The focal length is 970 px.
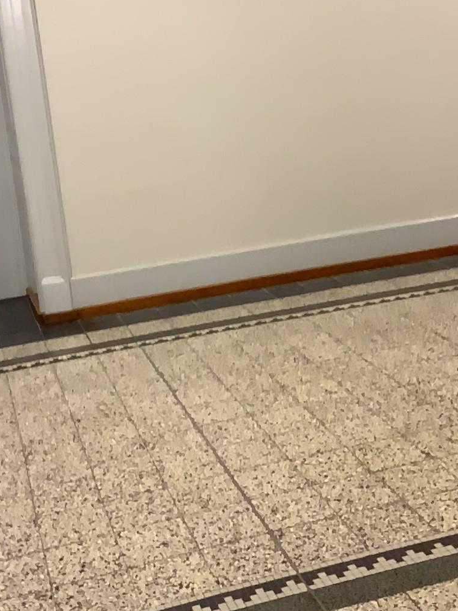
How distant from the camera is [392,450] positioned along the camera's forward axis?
10.2 feet

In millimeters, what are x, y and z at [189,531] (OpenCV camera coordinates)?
(-111, 620, 2751)

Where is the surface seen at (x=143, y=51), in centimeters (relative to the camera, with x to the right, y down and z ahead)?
(-44, -130, 483)

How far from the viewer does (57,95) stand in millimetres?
4710

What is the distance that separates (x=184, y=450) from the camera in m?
3.27

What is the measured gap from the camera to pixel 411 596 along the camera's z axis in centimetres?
237

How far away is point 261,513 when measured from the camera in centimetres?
280

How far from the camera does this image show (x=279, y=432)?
3335 millimetres

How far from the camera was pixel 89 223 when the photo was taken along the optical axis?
16.2ft

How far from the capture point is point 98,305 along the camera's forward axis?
16.3ft

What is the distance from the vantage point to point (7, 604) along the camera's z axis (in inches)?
98.4
